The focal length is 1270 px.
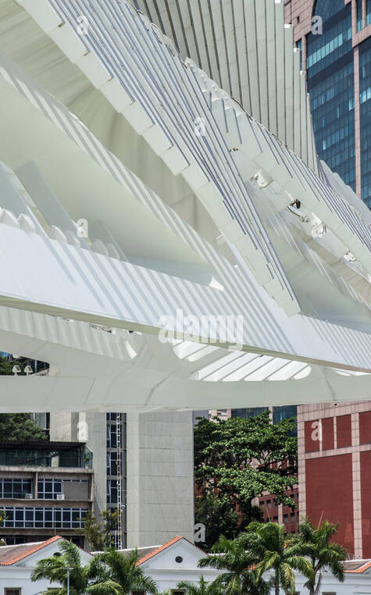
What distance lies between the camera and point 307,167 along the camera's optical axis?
23342 millimetres

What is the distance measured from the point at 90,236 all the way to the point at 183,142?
6.06ft

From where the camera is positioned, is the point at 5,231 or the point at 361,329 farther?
the point at 361,329

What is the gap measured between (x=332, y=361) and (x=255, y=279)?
2.40m

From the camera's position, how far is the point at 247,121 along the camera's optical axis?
20.9 meters

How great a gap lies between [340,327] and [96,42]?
6667 mm

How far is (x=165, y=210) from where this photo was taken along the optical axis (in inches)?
710

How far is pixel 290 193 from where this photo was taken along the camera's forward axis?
21.5m

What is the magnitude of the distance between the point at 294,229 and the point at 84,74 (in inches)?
276

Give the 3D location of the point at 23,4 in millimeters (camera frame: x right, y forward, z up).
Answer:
(-1926, 15323, 3472)

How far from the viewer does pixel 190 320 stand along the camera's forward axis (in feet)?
55.6

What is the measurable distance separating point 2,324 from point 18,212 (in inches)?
207

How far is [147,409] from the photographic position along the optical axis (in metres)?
26.5

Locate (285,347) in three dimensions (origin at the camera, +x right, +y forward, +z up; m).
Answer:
(1.46, 18.52, -0.72)

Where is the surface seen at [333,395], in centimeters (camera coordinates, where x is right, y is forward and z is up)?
(289, 2470, -191)

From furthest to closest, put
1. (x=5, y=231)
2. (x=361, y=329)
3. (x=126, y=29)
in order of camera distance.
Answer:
(x=361, y=329) > (x=126, y=29) > (x=5, y=231)

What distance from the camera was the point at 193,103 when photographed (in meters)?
19.2

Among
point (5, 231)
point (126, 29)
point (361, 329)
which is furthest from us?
point (361, 329)

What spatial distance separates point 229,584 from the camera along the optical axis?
54.0 meters

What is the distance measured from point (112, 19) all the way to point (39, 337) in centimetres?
575

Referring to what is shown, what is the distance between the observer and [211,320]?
17256 millimetres

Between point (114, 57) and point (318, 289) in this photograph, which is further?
point (318, 289)

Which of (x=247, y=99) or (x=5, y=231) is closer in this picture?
(x=5, y=231)
